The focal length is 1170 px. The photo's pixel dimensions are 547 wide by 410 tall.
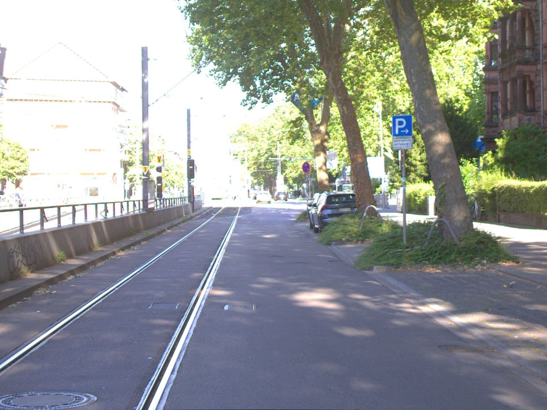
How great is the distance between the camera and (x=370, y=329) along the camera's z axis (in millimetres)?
13115

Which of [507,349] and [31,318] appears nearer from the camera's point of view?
[507,349]

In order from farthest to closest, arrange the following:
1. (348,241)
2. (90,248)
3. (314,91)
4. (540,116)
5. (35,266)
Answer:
(540,116) > (314,91) > (348,241) > (90,248) > (35,266)

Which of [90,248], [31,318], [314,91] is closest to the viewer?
[31,318]

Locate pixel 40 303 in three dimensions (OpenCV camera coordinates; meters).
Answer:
(-3.13, 1.31, 15.72)

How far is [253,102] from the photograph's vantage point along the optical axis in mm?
62855

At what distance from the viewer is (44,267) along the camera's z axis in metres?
20.4

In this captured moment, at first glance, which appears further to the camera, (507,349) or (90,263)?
(90,263)

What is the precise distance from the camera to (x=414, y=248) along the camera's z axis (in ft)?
74.4

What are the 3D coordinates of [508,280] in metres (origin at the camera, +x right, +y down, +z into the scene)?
(3.75, 1.20, 18.75)

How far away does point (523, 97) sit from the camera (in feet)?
213

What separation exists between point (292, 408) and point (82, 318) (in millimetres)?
6462

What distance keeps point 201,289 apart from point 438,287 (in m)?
3.68

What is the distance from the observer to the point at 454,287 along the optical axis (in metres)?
18.2

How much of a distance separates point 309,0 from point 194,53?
2654 centimetres

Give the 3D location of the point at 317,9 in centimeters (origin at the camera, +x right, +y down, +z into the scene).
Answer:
(146, -657, 3949)

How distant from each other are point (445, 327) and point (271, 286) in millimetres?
5685

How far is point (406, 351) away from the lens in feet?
37.2

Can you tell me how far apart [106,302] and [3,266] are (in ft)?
6.89

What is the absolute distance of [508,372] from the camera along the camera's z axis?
1005cm

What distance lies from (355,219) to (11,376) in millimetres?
25979

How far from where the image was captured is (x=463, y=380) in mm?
9602

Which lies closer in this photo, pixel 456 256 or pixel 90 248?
pixel 456 256
